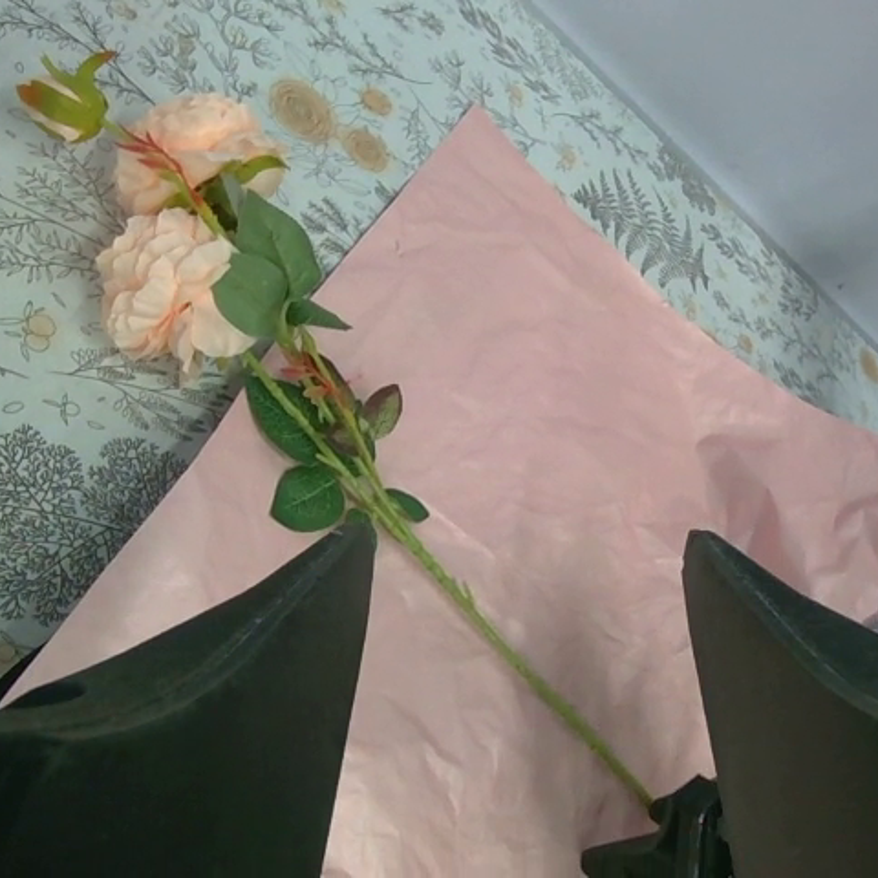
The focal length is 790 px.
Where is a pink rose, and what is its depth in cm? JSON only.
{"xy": [165, 260], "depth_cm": 31.1}
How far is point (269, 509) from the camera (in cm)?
34.8
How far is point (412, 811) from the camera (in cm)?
35.2
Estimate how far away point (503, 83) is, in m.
0.562
